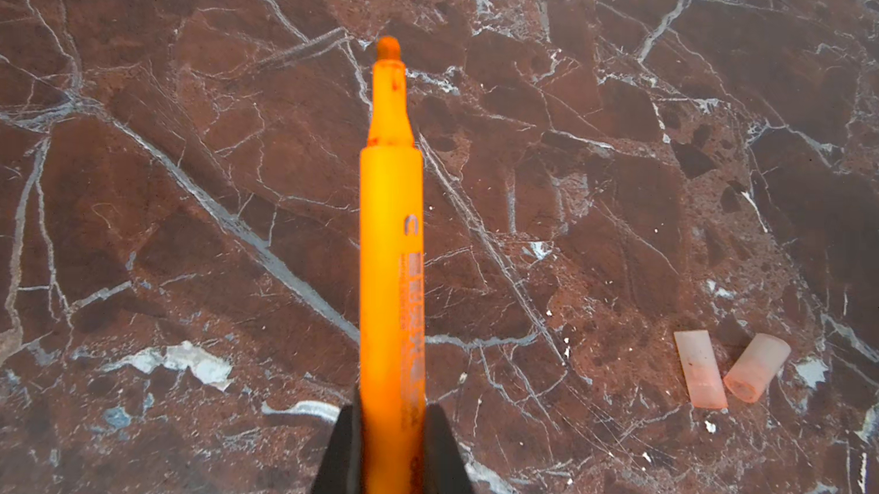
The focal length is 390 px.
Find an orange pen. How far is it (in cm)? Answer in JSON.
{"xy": [390, 156], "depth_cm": 8.7}
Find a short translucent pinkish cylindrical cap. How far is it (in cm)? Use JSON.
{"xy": [763, 359], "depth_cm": 21.2}
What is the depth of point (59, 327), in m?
0.178
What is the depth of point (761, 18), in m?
0.304
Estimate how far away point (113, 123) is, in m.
0.207
